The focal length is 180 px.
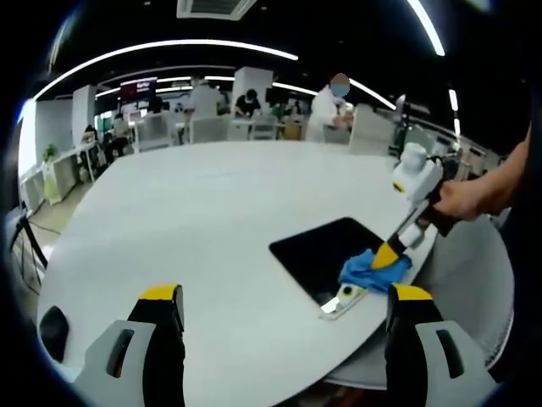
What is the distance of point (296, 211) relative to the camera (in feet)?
1.414

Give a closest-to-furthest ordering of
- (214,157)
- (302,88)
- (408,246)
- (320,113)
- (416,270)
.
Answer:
(408,246)
(416,270)
(214,157)
(320,113)
(302,88)

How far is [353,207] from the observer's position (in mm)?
487

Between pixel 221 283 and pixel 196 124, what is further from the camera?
pixel 196 124

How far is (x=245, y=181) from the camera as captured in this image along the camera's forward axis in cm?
57.1

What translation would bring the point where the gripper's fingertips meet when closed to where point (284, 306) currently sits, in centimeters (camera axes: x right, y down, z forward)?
(0.9, 8.2, 8.8)

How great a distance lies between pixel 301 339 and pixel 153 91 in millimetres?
3197

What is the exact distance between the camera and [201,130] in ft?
5.842

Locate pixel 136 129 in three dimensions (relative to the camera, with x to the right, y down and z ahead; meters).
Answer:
(-1.714, -0.920, 1.503)

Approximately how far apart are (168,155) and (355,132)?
123.9cm

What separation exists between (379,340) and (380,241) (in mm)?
229

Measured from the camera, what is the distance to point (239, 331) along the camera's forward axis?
6.81 inches

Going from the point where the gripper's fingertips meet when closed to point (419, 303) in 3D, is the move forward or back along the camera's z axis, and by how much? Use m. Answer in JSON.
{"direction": "back", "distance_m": 0.061}

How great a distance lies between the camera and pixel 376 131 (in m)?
1.286

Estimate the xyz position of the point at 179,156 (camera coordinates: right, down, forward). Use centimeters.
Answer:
(-50.6, -25.2, 79.2)

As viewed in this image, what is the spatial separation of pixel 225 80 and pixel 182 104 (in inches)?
54.63

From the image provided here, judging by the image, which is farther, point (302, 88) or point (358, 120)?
point (302, 88)

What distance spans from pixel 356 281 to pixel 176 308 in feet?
0.823

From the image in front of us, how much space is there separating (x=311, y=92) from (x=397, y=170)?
5682 mm

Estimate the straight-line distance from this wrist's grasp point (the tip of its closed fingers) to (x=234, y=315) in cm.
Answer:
12.2

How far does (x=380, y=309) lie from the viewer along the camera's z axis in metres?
0.204

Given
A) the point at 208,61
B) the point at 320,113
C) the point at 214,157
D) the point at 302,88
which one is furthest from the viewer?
the point at 302,88

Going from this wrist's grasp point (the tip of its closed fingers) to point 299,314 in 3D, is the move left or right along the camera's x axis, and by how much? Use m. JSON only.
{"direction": "right", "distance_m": 0.028}

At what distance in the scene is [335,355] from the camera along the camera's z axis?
0.149 meters

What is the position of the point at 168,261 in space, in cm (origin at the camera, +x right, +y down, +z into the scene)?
(-18.2, 9.2, 24.7)

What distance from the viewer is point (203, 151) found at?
90.0 centimetres

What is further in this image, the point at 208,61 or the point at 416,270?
the point at 208,61
